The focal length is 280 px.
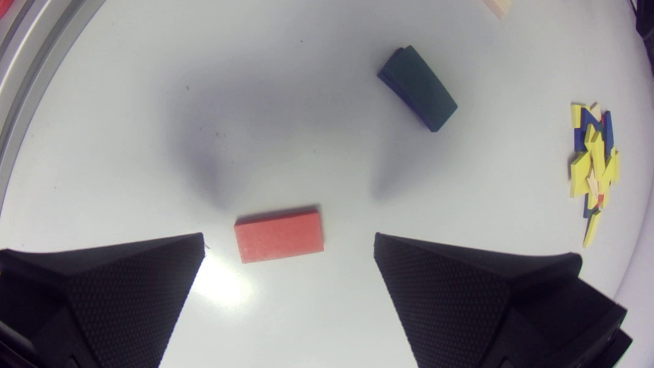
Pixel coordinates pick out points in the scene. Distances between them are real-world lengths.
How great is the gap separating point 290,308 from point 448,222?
4.19 inches

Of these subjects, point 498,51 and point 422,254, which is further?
point 498,51

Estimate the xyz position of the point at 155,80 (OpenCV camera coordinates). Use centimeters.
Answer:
(-8.4, -5.1, 11.4)

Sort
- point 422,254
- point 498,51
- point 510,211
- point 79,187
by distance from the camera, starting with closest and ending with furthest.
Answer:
1. point 422,254
2. point 79,187
3. point 498,51
4. point 510,211

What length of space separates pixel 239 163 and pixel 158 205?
0.05 meters

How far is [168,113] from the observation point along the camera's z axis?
0.12 m

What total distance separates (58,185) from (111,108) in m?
0.06

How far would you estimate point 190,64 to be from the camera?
0.12 metres

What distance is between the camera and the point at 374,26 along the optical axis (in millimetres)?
132

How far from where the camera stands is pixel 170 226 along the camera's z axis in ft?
0.42

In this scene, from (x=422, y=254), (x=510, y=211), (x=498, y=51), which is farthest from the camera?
(x=510, y=211)

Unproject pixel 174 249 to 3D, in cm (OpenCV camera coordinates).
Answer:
(-5.0, 2.3, 8.3)

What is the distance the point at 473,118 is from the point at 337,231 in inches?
4.19

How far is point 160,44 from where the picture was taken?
0.365 feet

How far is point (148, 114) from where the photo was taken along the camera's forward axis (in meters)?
0.12

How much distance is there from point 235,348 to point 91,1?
0.23m

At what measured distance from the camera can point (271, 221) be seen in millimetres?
133

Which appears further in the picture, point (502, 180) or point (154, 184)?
point (502, 180)

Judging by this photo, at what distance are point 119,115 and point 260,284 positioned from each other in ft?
0.39

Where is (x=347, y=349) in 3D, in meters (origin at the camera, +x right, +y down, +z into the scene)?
(0.016, 0.109, 0.163)

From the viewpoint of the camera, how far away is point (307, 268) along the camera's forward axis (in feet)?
0.48

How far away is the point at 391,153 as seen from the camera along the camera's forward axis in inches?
5.69
